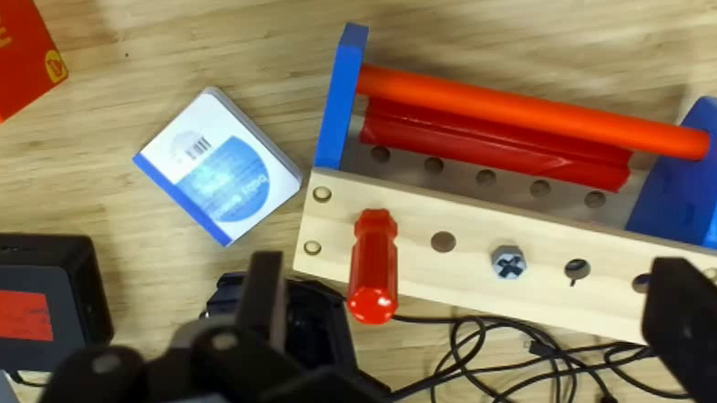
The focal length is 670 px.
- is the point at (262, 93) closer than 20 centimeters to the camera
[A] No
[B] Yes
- [A] No
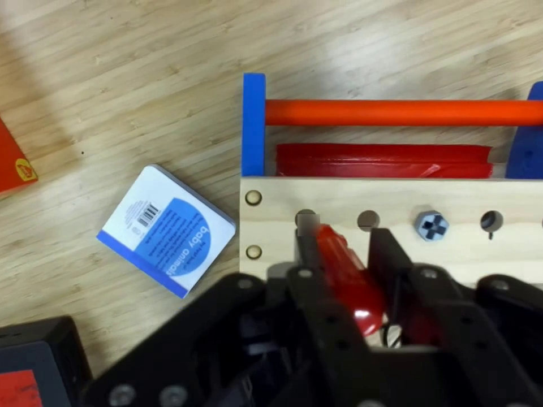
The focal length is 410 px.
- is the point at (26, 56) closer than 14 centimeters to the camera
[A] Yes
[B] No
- [B] No
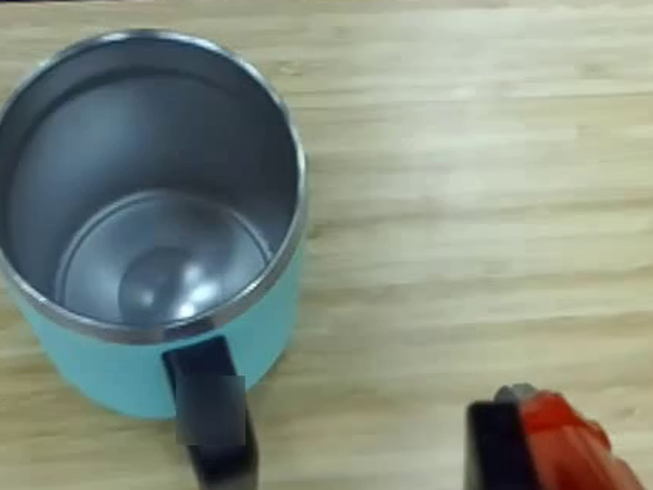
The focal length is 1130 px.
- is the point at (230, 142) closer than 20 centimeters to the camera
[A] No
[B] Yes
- [A] No
